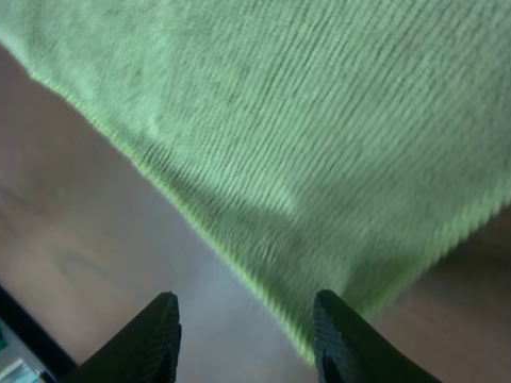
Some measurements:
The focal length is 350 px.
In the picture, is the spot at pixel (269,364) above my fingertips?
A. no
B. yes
A
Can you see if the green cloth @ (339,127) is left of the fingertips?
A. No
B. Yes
A
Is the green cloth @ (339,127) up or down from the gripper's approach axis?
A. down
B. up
B
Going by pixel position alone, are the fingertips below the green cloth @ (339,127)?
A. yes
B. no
A
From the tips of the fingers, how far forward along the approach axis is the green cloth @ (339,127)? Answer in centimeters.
1.5 centimeters
